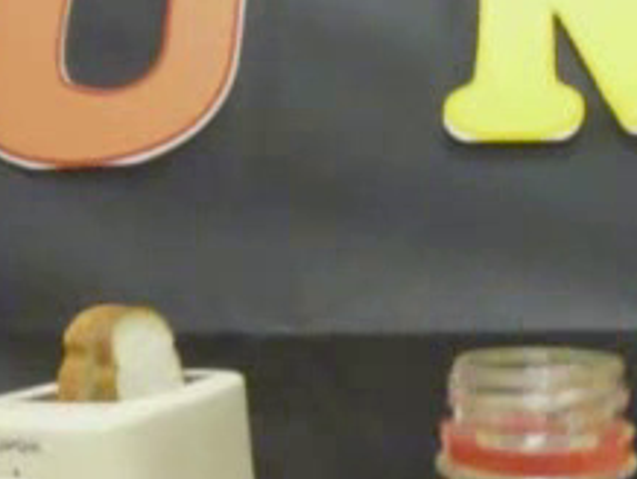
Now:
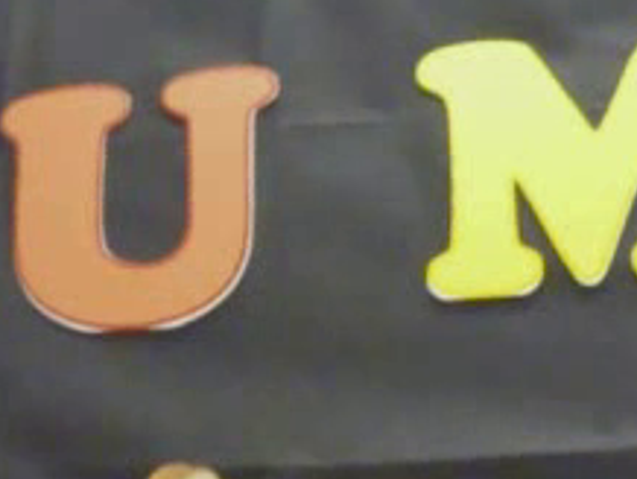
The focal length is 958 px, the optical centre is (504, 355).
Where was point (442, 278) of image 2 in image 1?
[462, 115]
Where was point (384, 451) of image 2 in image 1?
[378, 319]
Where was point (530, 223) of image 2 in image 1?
[570, 59]
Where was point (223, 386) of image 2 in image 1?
[189, 236]
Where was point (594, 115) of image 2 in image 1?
out of view
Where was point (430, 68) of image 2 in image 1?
out of view
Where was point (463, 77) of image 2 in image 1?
out of view
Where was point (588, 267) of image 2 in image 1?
out of view
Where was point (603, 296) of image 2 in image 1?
out of view
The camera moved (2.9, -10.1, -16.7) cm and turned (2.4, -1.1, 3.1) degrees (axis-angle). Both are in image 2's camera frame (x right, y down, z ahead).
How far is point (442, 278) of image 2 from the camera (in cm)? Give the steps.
Same point in image 1: (462, 115)
Lens distortion: too large to triangulate
Estimated depth ≈ 92.7 cm
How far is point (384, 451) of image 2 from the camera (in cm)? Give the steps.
Same point in image 1: (378, 319)
Lens distortion: too large to triangulate
Estimated depth ≈ 90.9 cm
